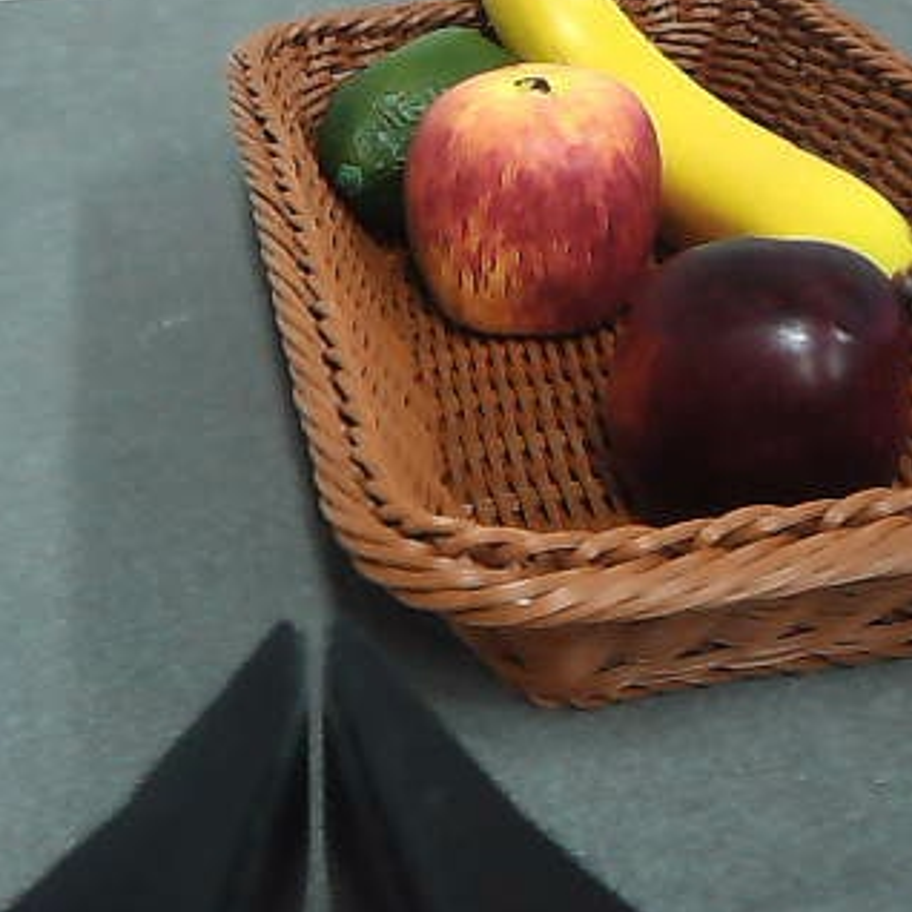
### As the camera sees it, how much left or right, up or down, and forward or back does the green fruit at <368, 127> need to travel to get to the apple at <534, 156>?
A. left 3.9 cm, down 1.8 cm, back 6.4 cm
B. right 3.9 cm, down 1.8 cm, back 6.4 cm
B

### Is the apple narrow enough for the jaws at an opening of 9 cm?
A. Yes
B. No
A

